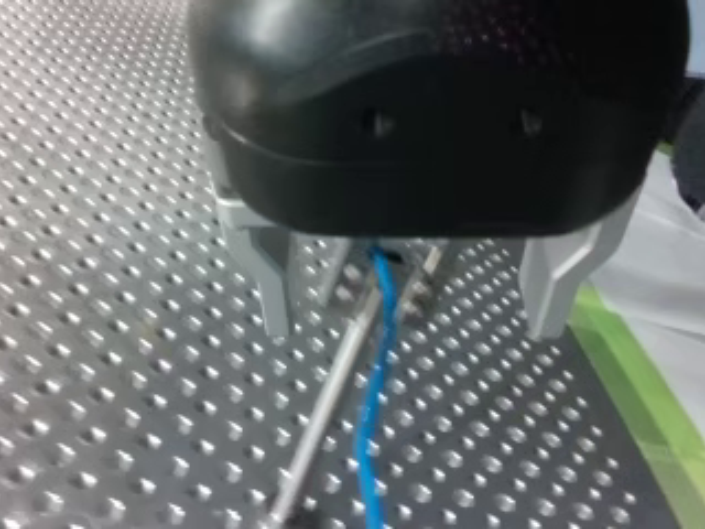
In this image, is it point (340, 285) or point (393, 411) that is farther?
point (393, 411)

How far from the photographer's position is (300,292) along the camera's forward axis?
1.178 ft

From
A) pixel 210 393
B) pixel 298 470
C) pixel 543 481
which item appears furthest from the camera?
pixel 543 481

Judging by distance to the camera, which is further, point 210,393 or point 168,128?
point 168,128

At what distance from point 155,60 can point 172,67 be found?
0.048ft

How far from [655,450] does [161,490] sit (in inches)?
9.97

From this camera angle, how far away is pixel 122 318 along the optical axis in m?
0.301

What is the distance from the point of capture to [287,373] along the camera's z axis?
0.306 metres

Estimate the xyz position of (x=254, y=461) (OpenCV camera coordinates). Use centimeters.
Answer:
(-3.8, 7.7, 26.1)

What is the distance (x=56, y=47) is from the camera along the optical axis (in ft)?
1.639

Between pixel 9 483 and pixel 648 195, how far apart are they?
2.317 feet

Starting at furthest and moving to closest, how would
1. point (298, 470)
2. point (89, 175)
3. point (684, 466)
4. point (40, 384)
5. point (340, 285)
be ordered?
1. point (89, 175)
2. point (684, 466)
3. point (40, 384)
4. point (298, 470)
5. point (340, 285)

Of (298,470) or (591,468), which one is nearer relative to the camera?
(298,470)

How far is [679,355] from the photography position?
0.438 metres

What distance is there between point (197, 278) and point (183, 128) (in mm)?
164

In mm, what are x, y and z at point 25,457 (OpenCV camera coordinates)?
(-113, 67, 233)

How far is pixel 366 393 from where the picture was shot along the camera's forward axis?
308 mm

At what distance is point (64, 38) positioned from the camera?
20.33 inches

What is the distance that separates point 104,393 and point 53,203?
13.0 centimetres

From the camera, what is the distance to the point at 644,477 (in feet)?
1.080

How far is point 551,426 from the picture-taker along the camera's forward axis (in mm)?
336

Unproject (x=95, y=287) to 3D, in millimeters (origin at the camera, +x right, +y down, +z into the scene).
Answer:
(-118, 11, 311)

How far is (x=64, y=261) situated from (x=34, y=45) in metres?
0.249
